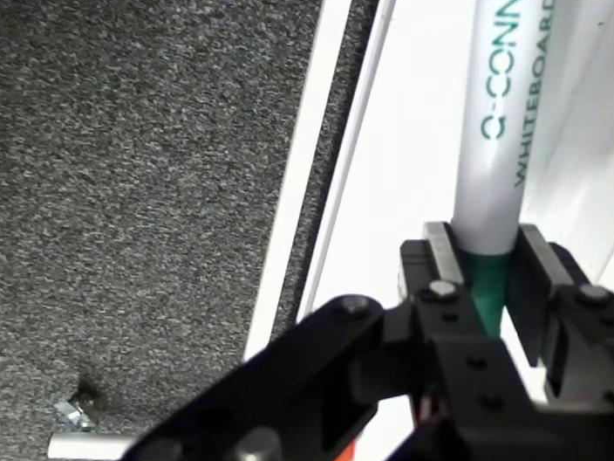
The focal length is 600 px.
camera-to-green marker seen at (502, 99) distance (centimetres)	14.3
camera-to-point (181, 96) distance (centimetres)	84.2
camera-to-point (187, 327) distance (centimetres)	102.6
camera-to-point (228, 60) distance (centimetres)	82.6
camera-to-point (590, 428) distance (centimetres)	9.1
